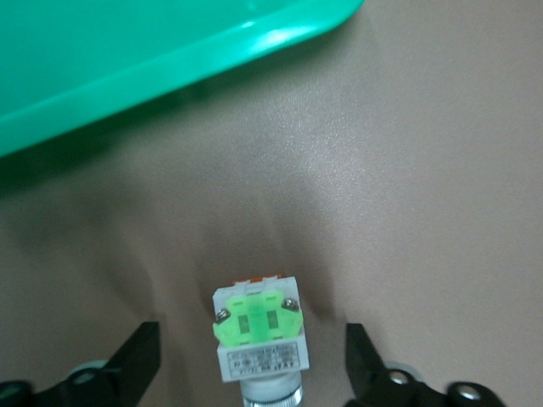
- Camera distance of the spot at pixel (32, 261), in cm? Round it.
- 16 cm
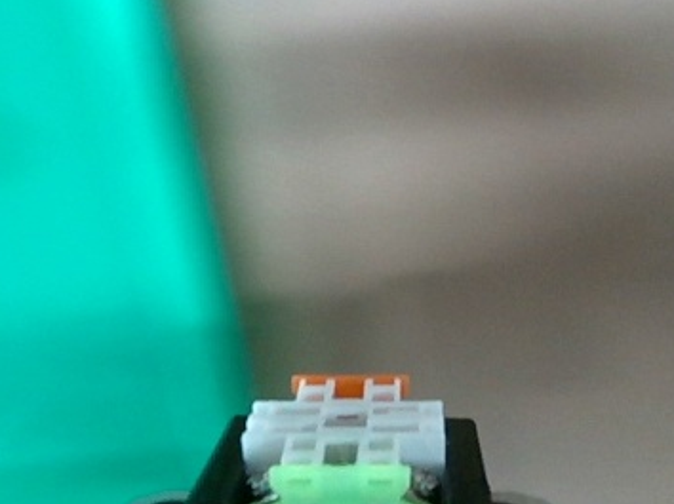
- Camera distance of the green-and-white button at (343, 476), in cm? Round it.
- 13 cm
